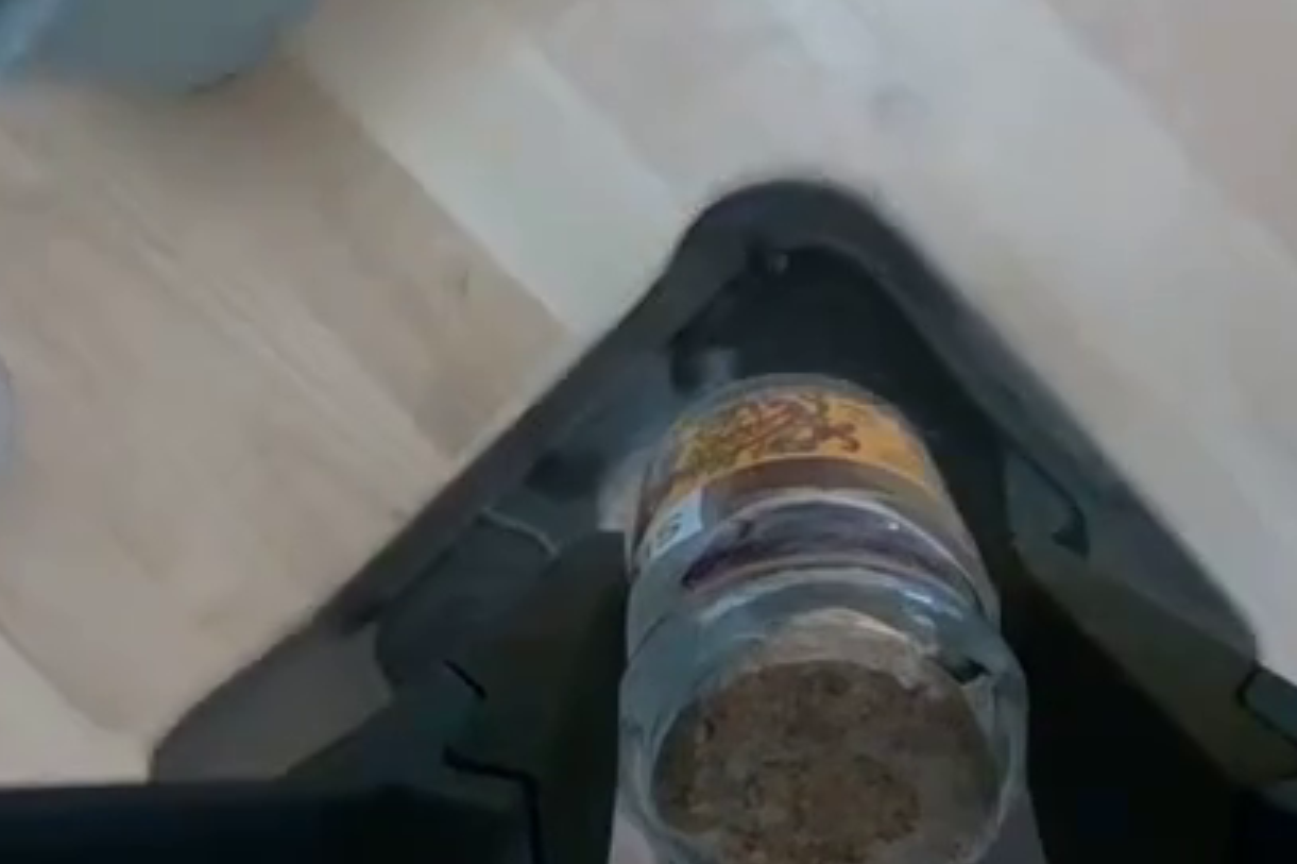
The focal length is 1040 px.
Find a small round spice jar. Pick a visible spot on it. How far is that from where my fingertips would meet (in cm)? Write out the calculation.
Where the fingertips would meet: at (829, 576), depth ≈ 10.9 cm
Small round spice jar: at (817, 629), depth ≈ 8.2 cm
Ahead = object depth − fingertip depth = 8.2 − 10.9 = -2.7 cm
Right of the fingertips ≈ -0.4 cm
Down from the fingertips ≈ 0.0 cm
Distance = √(ahead² + right² + down²) = √((-2.7)² + (-0.4)² + 0.0²) = 2.7 cm
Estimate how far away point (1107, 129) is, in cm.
24.6
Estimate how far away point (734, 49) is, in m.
0.253
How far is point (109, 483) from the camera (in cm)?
29.5
